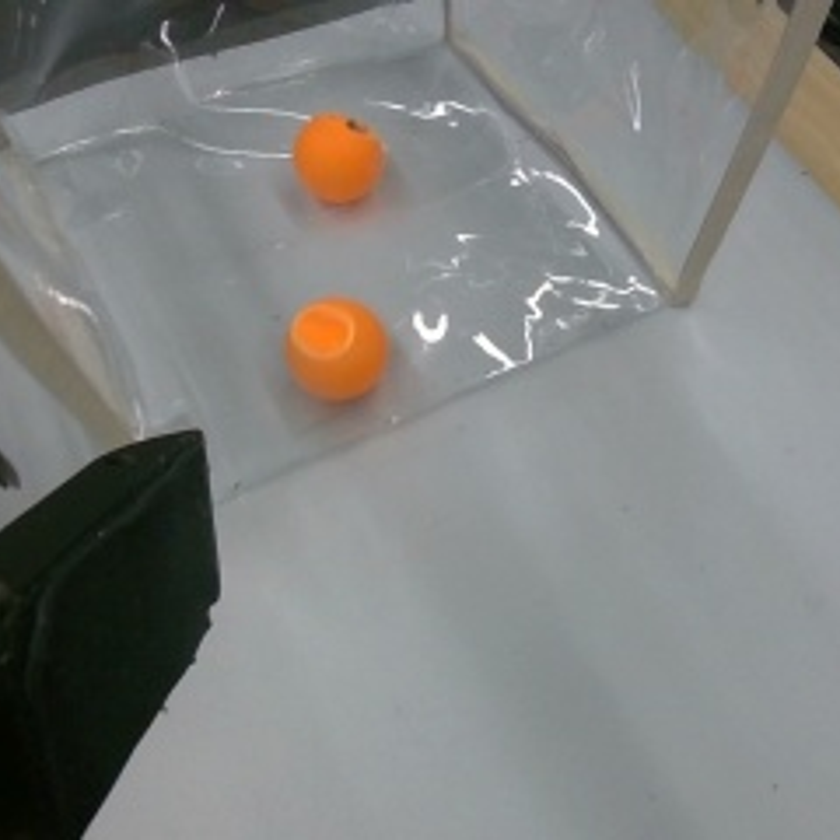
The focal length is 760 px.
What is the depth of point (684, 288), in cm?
34.1
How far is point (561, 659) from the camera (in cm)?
27.6
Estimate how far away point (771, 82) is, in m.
0.248
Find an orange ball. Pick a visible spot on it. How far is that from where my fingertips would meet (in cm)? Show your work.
Where the fingertips would meet: pixel (548, 463), depth ~ 11.2 cm
Orange ball: pixel (337, 148), depth ~ 34.0 cm
Ahead = object depth - fingertip depth = 34.0 - 11.2 = 22.8 cm
Right of the fingertips ~ -7.6 cm
Down from the fingertips ~ -12.7 cm
Straight-line distance = sqrt(ahead**2 + right**2 + down**2) = sqrt(22.8**2 + (-7.6)**2 + (-12.7)**2) = 27.2 cm
